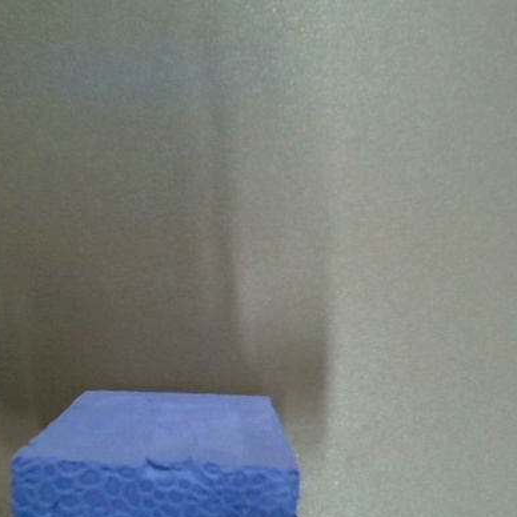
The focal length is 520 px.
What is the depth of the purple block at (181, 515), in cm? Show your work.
Actual span ≈ 5.7 cm
Edges: (13, 515), (295, 515)
Span in pixels = 295 - 13 = 282 px
Distance from the camera = focal length · actual span / span in pixels = 520 · 5.7 / 282 = 10.5 cm
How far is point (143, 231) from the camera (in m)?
0.161
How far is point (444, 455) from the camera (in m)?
0.167
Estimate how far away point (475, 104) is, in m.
0.152
